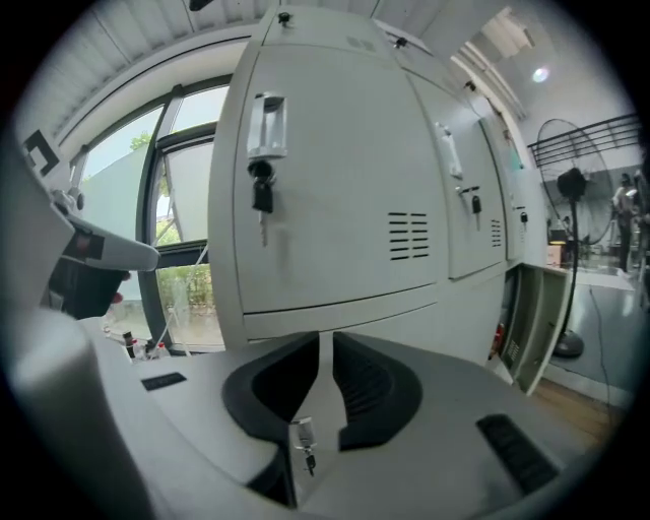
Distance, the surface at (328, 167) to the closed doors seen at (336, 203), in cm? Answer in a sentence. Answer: The surface at (328, 167) and the closed doors seen at (336, 203) sit about 4 centimetres from each other.
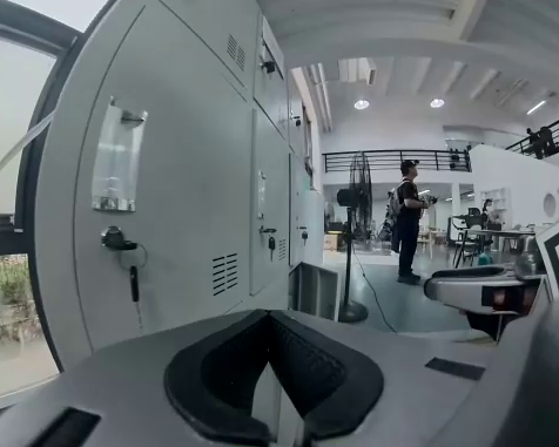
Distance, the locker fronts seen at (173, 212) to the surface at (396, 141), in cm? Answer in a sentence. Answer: The locker fronts seen at (173, 212) and the surface at (396, 141) sit about 707 centimetres from each other.
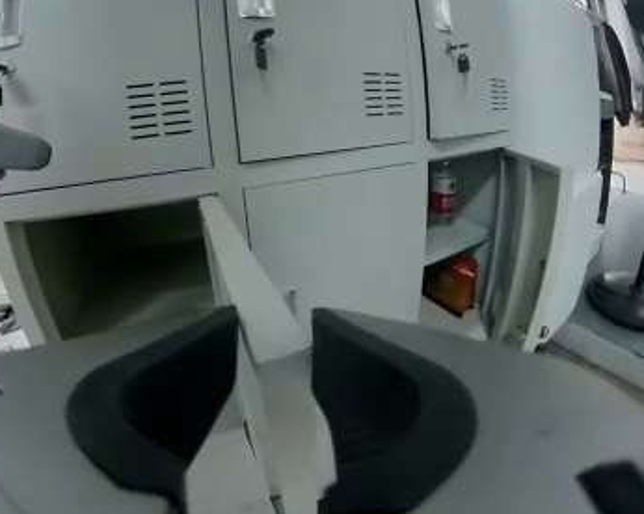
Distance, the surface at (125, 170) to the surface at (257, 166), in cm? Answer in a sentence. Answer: The surface at (125, 170) and the surface at (257, 166) sit about 15 centimetres from each other.
